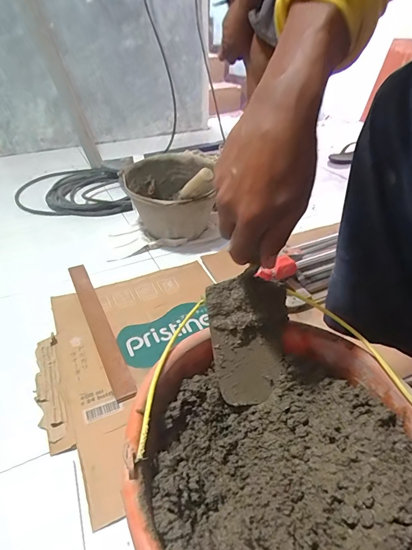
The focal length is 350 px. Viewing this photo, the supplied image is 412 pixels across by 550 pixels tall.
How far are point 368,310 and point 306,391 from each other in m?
0.15

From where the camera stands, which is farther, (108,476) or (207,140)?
(207,140)

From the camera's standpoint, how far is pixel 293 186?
292 mm

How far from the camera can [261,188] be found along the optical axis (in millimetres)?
293

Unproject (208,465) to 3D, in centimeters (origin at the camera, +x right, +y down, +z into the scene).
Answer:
(0.3, 19.0, 34.6)

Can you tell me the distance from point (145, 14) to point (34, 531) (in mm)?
1881

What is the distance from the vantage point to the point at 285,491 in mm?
326

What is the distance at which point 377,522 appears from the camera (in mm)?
264

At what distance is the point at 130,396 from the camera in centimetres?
54.7

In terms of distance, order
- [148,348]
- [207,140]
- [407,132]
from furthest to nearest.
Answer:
[207,140] → [148,348] → [407,132]

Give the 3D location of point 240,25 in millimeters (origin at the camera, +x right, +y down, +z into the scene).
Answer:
(82, -584, 839)

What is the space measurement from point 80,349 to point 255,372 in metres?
0.37

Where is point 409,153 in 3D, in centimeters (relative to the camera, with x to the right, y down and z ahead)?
(18.7, -11.1, 32.3)

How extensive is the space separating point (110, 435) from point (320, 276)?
1.728ft

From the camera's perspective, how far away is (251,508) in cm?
31.9

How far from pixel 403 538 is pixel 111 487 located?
1.126ft

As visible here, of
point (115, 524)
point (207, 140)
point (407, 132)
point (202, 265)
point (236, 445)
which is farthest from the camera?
point (207, 140)

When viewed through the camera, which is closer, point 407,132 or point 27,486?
point 407,132

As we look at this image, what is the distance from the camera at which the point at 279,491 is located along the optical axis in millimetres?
330

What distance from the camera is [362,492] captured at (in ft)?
0.94

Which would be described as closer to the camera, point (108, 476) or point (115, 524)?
point (115, 524)

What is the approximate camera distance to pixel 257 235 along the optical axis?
12.45 inches

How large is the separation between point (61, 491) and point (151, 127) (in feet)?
5.64
